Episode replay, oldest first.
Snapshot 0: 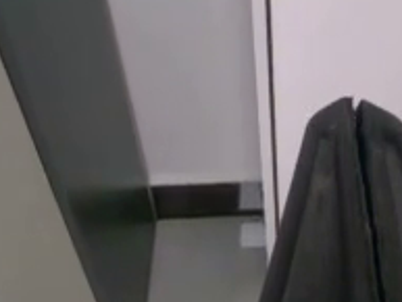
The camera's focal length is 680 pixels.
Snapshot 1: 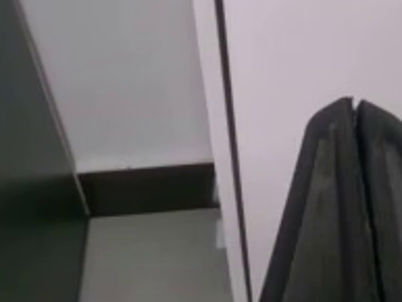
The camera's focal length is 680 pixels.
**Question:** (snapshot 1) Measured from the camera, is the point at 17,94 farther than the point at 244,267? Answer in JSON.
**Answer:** {"estimate": true}

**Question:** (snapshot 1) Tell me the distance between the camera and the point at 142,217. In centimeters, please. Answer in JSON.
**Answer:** {"estimate_cm": 77.2}

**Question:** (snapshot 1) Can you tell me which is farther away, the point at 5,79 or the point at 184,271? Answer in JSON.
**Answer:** {"estimate": "point at 184,271"}

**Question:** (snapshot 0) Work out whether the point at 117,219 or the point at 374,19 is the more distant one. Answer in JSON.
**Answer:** {"estimate": "point at 117,219"}

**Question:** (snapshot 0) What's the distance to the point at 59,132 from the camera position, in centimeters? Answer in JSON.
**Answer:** {"estimate_cm": 59.4}

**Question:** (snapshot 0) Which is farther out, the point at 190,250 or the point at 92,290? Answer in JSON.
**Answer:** {"estimate": "point at 190,250"}

